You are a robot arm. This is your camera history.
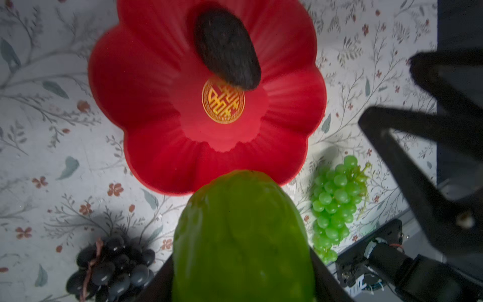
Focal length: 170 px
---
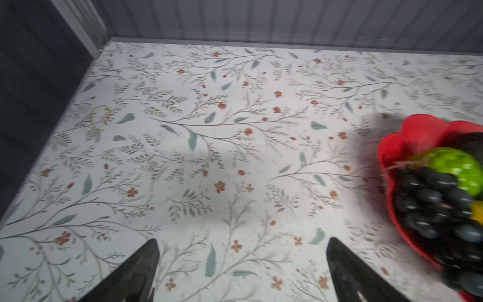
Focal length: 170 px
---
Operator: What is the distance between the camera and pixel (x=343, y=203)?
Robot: Approx. 252 millimetres.
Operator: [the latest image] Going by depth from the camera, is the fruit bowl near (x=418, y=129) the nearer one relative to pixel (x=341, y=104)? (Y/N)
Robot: Y.
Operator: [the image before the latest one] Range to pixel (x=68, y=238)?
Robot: Approx. 196 millimetres.
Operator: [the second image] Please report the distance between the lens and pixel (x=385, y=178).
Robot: Approx. 221 millimetres.
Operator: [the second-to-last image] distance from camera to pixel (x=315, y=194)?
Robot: Approx. 290 millimetres.
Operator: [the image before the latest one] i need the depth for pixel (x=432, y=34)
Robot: Approx. 354 millimetres.
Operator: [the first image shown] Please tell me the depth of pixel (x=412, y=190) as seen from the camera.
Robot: Approx. 94 millimetres.
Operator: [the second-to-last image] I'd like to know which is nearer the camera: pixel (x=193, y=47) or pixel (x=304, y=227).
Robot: Pixel (x=304, y=227).
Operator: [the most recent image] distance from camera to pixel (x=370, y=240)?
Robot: Approx. 230 millimetres.
